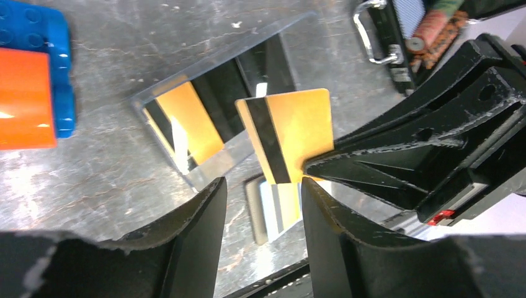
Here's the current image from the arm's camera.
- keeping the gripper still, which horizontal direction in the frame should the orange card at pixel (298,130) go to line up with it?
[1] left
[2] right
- [1] left
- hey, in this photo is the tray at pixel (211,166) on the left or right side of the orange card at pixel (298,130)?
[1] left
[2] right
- [1] left
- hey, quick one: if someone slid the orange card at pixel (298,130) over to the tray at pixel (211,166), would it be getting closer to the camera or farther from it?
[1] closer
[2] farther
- [2] farther
